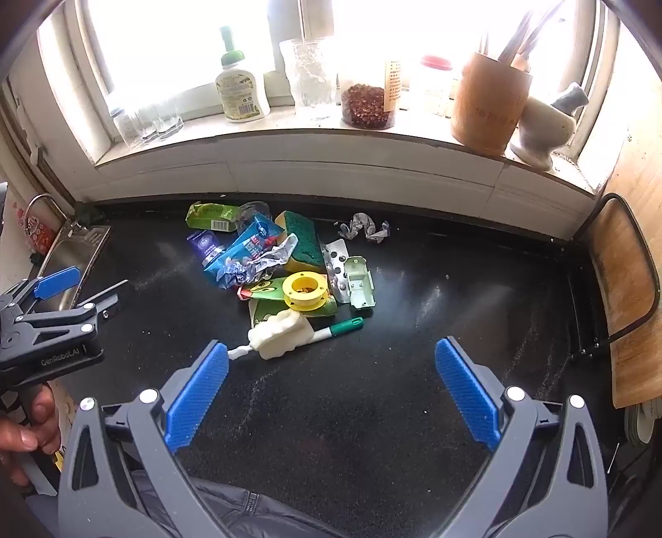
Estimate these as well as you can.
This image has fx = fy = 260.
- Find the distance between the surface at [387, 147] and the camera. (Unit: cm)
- It's about 31.3 cm away.
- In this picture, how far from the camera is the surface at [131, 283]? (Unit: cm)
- The depth is 40.2 cm.
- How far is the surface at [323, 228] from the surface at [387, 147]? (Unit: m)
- 0.179 m
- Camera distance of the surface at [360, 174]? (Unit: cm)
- I'd say 36.3 cm.
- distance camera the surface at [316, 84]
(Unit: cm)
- I'd say 27.8 cm.
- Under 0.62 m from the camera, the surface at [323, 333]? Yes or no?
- yes
